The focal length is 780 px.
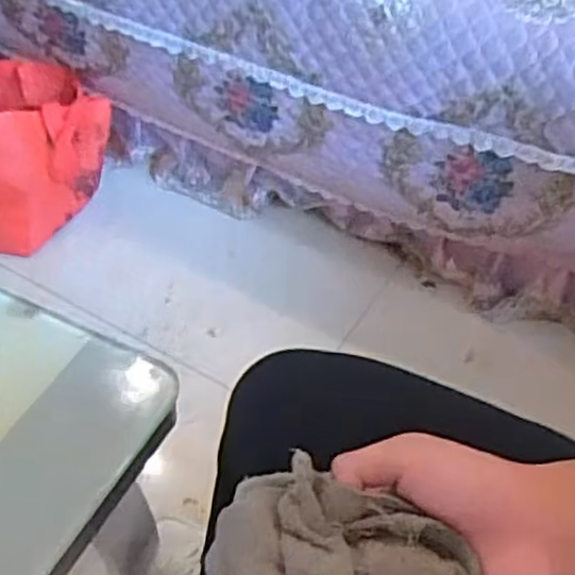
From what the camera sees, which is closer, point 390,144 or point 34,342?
point 34,342

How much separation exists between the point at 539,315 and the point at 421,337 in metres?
0.166

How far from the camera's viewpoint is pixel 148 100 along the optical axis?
120.9 centimetres

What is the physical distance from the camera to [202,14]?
1.027 meters

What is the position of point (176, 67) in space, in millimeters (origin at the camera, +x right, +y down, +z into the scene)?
(-154, -302, 1094)

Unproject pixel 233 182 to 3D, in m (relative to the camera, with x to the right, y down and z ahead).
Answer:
(-0.091, -0.172, 1.302)

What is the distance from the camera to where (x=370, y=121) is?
1002 millimetres

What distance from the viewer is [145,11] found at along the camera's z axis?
1067mm

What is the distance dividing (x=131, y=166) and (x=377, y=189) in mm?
449

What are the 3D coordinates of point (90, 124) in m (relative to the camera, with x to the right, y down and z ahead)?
(-0.308, -0.253, 1.222)

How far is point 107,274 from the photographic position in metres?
1.153

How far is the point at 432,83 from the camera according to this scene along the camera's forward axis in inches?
36.73

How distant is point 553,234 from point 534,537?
0.708 meters

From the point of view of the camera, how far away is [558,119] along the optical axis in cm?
89.0

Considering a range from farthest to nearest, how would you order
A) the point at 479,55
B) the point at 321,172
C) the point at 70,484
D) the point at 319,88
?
the point at 321,172
the point at 319,88
the point at 479,55
the point at 70,484

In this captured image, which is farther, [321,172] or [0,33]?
[0,33]

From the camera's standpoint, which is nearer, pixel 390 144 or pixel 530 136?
pixel 530 136

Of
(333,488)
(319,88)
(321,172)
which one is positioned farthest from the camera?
(321,172)

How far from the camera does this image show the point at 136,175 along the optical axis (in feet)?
4.301

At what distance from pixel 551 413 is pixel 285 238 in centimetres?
46.4

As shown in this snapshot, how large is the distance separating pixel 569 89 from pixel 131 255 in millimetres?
635

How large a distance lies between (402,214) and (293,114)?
203 millimetres

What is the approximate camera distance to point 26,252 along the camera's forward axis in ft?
3.898
